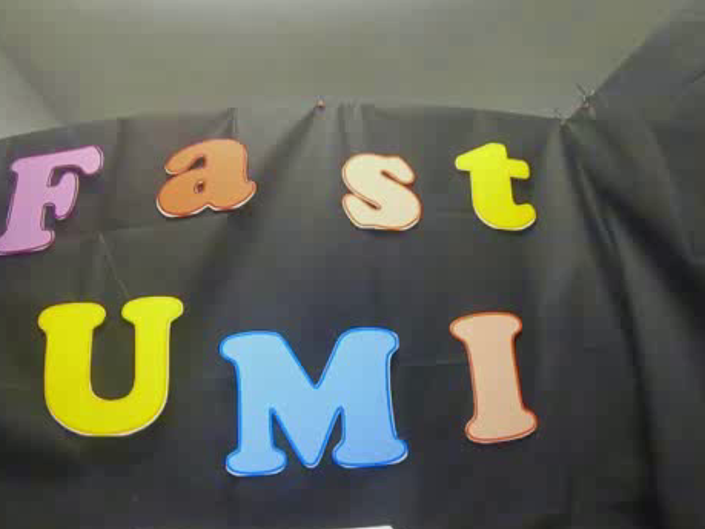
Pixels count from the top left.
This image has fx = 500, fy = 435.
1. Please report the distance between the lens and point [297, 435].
3 ft.
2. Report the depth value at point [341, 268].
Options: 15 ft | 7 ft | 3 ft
3 ft
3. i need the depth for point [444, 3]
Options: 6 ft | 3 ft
6 ft
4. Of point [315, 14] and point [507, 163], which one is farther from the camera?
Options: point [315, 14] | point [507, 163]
point [315, 14]
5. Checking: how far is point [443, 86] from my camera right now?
7 ft.
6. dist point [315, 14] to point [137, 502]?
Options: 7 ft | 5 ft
7 ft
